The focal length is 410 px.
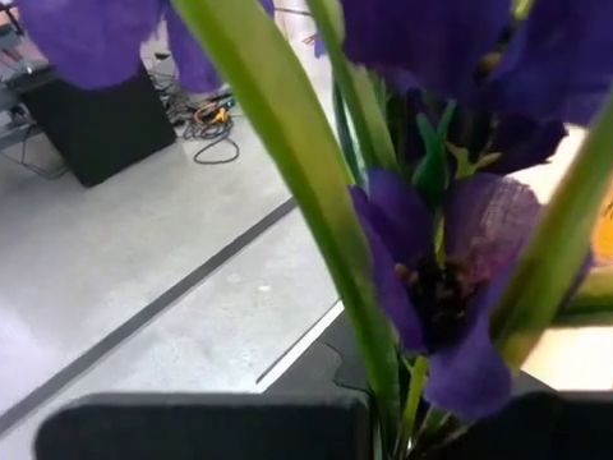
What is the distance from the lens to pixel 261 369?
4.568 feet

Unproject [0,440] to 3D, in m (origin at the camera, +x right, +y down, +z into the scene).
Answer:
(-0.981, 0.679, 1.426)

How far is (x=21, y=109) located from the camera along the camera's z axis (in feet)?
7.883

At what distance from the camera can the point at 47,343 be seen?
5.524 feet

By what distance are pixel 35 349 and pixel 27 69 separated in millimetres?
1445

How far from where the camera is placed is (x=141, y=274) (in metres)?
1.849

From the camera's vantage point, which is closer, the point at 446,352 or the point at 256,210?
the point at 446,352

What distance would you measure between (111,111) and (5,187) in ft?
2.913

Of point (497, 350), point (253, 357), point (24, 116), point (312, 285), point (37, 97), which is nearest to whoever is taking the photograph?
point (497, 350)

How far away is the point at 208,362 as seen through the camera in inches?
57.43

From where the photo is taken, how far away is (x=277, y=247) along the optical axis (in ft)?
5.879

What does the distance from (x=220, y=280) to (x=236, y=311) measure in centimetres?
18.9

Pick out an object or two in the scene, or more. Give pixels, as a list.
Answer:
- blossoms [447,274]

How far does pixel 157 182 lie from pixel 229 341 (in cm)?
119.4

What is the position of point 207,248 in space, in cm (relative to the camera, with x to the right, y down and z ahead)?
(-43.2, 8.3, 188.6)

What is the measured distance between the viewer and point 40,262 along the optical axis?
2.049 m

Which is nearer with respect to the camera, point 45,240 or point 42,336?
point 42,336

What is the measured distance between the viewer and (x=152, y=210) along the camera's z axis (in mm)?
2166
